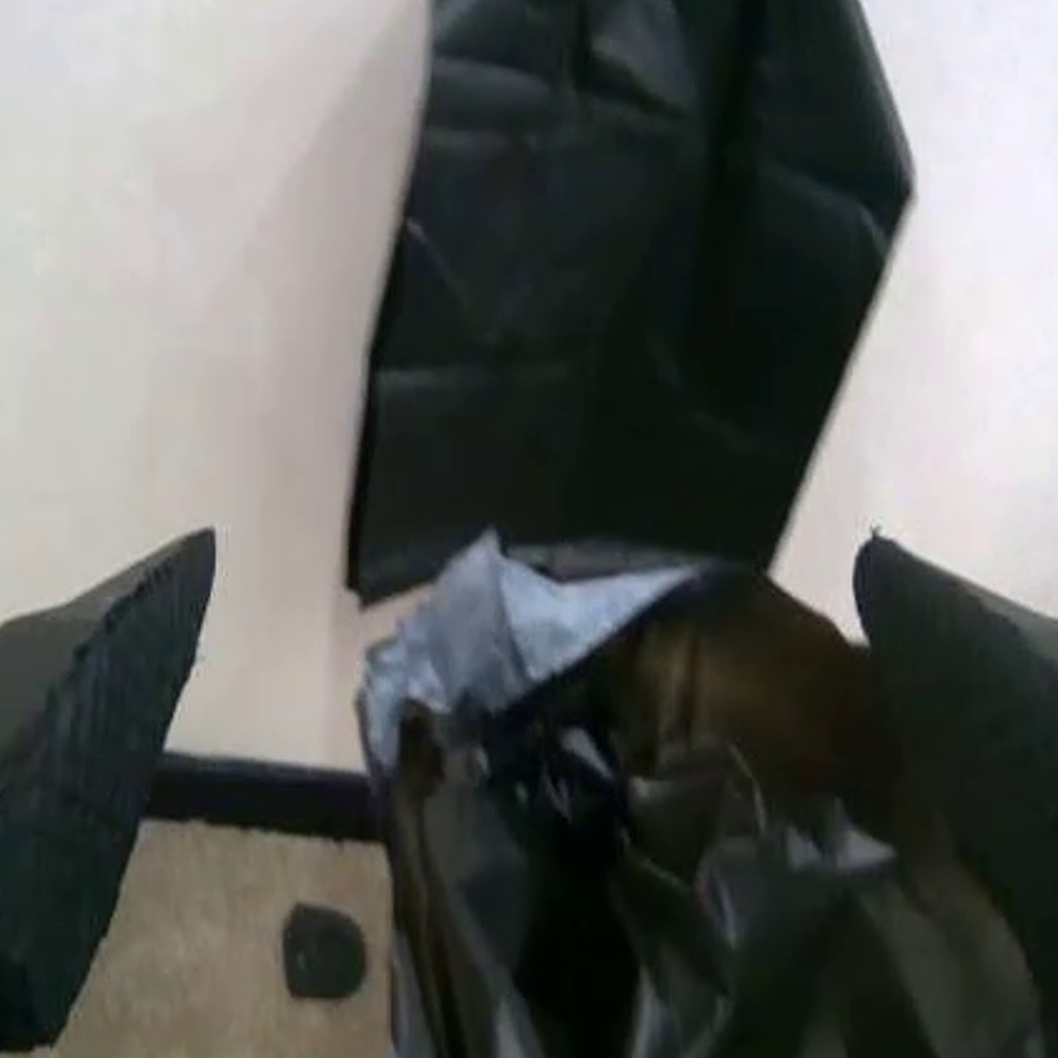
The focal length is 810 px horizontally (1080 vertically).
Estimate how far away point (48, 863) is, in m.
0.081
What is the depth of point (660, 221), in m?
0.462
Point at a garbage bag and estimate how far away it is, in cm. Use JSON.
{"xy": [663, 174], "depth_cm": 45.2}
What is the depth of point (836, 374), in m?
0.492
